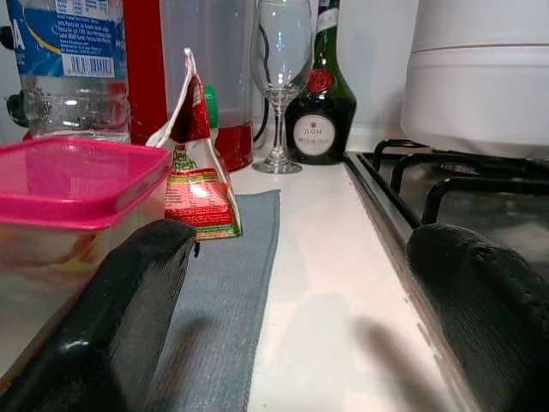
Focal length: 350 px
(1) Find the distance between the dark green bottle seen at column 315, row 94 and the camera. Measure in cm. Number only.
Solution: 45
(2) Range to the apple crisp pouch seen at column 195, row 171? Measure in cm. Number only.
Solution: 23
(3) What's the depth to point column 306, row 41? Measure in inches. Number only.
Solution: 16
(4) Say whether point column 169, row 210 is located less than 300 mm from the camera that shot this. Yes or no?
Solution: Yes
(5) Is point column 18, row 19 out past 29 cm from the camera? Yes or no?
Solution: No
